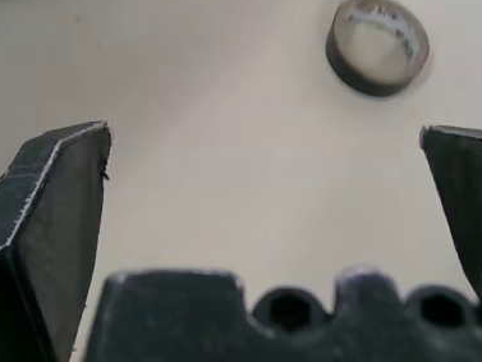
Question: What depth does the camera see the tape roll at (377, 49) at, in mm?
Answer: About 270 mm.

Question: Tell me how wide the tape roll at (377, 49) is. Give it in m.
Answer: About 0.05 m.

